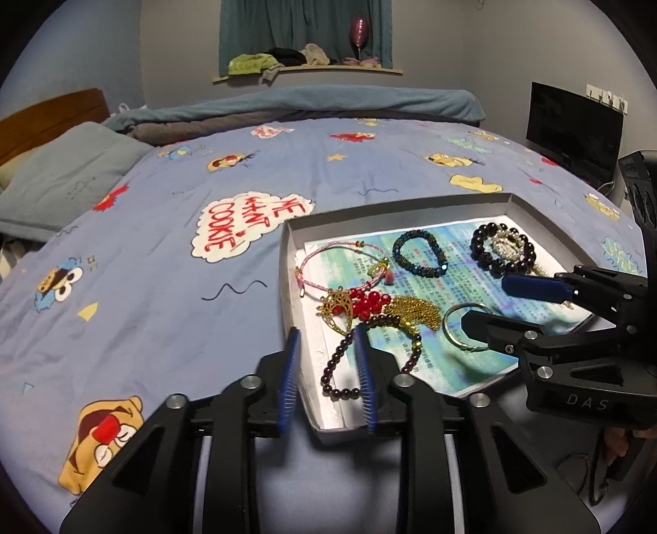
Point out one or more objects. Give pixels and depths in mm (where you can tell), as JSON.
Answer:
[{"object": "blue cartoon-print sheet", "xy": [143, 255], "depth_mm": 247}, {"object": "dark garnet bead bracelet", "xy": [340, 369]}]

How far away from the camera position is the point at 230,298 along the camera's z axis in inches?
7.81

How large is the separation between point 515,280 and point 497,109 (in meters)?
2.203

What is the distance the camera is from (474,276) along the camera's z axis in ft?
0.670

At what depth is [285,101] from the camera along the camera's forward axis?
85.5 cm

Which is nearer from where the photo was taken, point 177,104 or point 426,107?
point 426,107

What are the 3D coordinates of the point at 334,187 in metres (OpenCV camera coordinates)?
(0.009, -0.125, 0.361)

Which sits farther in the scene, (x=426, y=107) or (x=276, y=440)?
(x=426, y=107)

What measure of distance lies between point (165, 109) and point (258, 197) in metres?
0.996

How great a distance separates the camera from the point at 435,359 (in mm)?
150

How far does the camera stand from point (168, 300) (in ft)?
0.644

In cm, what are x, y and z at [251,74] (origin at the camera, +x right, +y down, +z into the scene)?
(-63.1, -161.6, 154.2)

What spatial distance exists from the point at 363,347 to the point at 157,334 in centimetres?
17.1

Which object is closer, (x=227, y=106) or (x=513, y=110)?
(x=227, y=106)

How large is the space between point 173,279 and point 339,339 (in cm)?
17.3

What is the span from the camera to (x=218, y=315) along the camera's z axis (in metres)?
0.185

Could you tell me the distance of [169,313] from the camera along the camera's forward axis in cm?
18.6

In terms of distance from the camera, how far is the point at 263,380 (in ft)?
0.251
